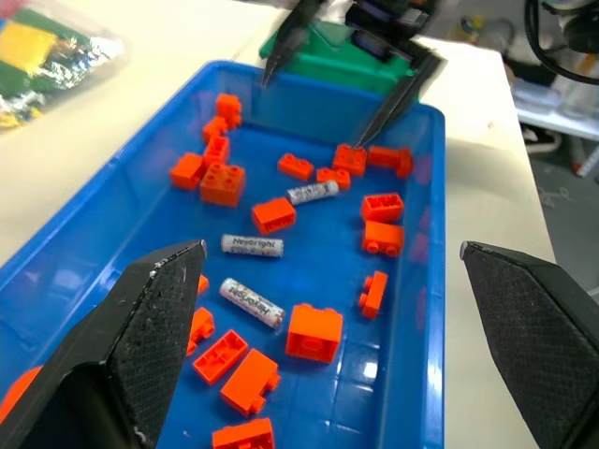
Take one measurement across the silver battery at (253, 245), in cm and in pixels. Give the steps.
Actual size: about 4.6 cm
Endpoints: (221, 243), (283, 248)
Apparent size = sqrt((283 - 221)^2 + (248 - 243)^2) = 62 px
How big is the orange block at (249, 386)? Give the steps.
Actual size: about 3.1 cm
Endpoints: (235, 407), (270, 359)
Apparent size = sqrt((270 - 235)^2 + (407 - 359)^2) = 59 px
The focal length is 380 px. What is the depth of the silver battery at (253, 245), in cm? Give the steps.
Depth = focal length * actual size / apparent size = 380 * 4.6 / 62 = 28.2 cm
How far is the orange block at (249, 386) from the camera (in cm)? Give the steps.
Depth = focal length * actual size / apparent size = 380 * 3.1 / 59 = 20.0 cm
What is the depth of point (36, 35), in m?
0.41
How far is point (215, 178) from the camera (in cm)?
30.5
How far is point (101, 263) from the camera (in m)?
0.26
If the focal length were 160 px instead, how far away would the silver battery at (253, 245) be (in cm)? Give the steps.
Depth = focal length * actual size / apparent size = 160 * 4.6 / 62 = 11.9 cm
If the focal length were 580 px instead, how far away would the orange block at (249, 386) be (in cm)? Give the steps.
Depth = focal length * actual size / apparent size = 580 * 3.1 / 59 = 30.5 cm
